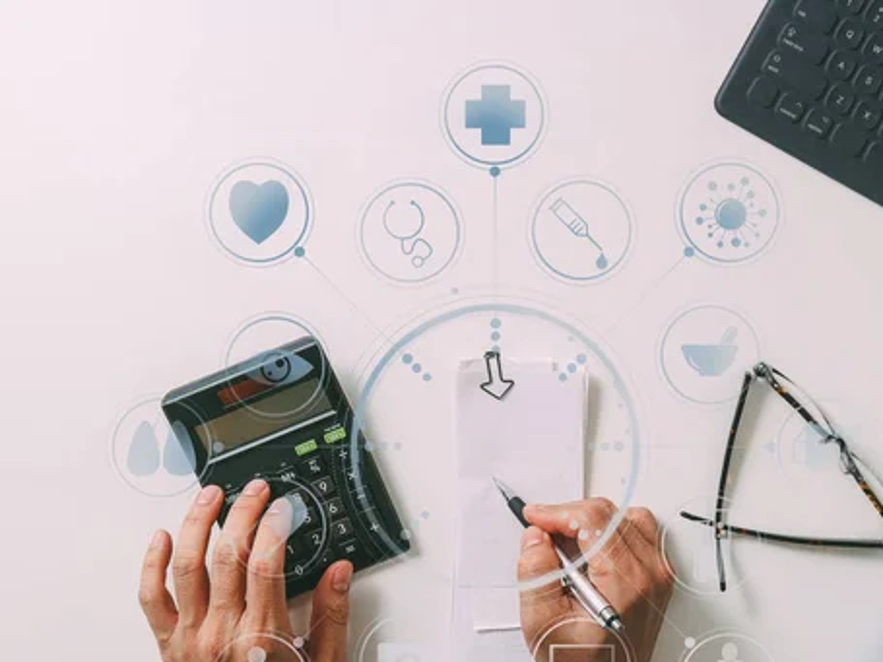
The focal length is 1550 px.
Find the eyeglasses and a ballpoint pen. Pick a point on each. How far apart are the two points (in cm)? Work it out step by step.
Eyeglasses: pixel (823, 439), depth ≈ 94.7 cm
Ballpoint pen: pixel (569, 569), depth ≈ 92.6 cm
Gap in the image plane ≈ 17.3 cm
Depth gap = 94.7 - 92.6 = 2.1 cm
Total distance = sqrt(gap in the image plane^2 + depth gap^2) = sqrt(17.3^2 + 2.1^2) = 17.4 cm
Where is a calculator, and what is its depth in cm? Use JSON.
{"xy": [292, 457], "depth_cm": 93.0}
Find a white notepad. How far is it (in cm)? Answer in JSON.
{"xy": [523, 464], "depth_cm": 93.6}
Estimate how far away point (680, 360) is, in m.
0.947
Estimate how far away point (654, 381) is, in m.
0.947
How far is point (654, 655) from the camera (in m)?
0.939
